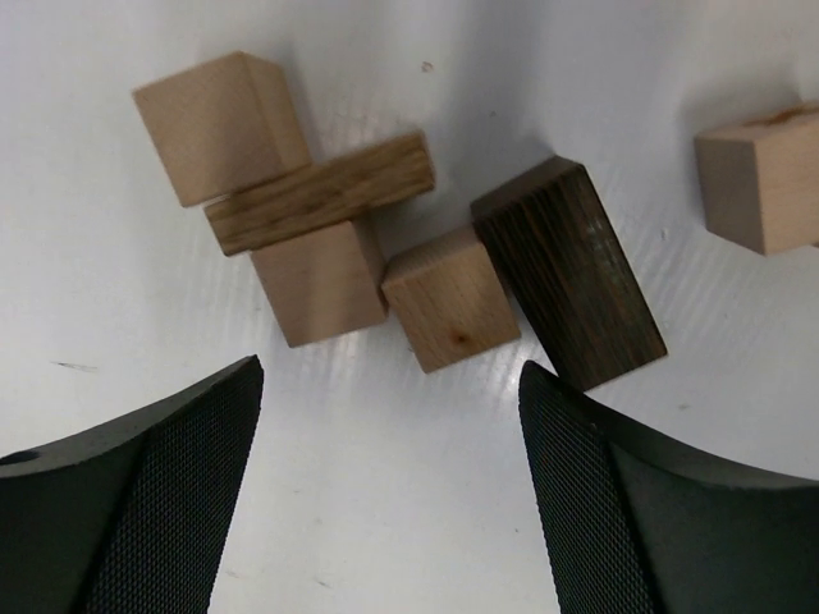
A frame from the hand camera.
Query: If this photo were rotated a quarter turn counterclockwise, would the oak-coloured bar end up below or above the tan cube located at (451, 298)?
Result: Below.
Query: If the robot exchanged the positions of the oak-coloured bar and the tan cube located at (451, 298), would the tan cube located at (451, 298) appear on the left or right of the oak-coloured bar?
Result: Left.
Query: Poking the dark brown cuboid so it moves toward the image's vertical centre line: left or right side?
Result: Right.
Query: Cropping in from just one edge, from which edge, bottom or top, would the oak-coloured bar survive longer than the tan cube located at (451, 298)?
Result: Bottom.
